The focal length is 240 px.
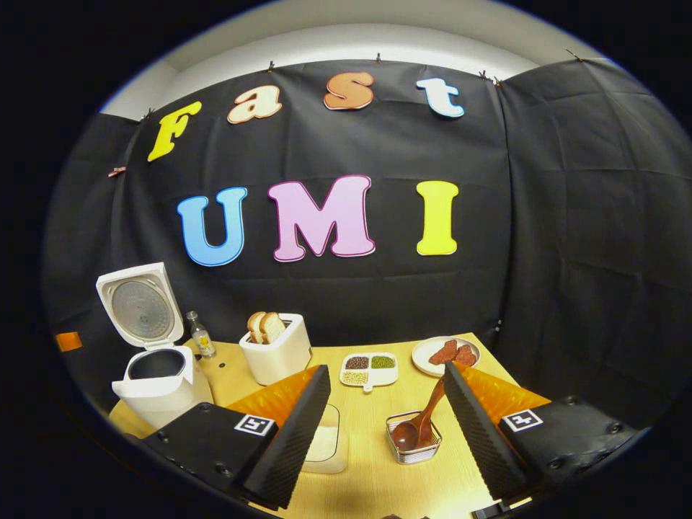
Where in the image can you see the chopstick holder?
(415, 440)

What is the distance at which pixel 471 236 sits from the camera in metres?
0.792

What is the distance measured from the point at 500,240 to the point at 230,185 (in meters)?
1.093

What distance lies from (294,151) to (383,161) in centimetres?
32.4

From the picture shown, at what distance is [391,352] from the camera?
2.115ft

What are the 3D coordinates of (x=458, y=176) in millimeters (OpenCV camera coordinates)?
(420, -372, 760)

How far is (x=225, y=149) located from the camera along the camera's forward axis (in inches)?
27.94

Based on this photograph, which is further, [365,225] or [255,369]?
[365,225]

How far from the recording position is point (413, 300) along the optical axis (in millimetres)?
815

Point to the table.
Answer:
(383,483)

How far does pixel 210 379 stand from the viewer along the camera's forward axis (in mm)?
534

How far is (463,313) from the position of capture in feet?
2.735

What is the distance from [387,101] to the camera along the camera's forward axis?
713mm

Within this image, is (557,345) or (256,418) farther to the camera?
(557,345)

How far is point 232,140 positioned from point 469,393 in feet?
3.300

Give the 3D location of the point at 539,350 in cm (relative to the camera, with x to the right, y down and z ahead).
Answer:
(76.3, 42.5, 61.4)

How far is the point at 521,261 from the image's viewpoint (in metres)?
0.740

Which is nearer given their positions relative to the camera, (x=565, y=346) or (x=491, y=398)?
(x=491, y=398)

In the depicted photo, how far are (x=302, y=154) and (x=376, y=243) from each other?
1.474 ft
